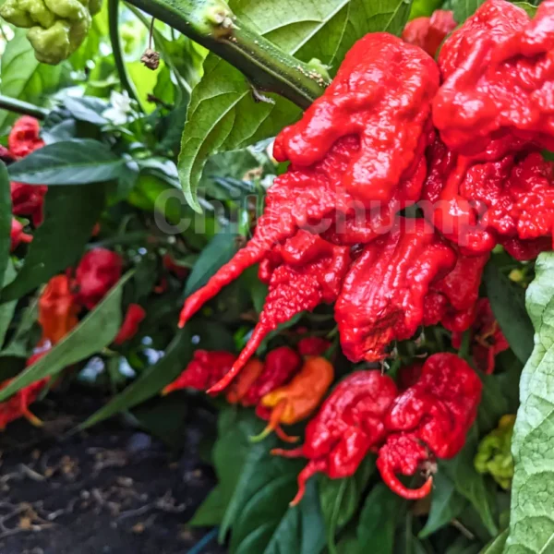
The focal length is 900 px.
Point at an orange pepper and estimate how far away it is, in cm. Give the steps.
Pixel: (297, 397)
Opposite edges: (257, 440), (328, 361)
Size in pixels = √((328 - 257)² + (440 - 361)²) = 106 px
True size ≈ 4.2 cm
Distance = focal length · true size / size in pixels = 900 · 4.2 / 106 = 35.7 cm
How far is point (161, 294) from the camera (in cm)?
44.1
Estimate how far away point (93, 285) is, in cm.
40.2
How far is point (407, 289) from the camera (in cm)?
22.5
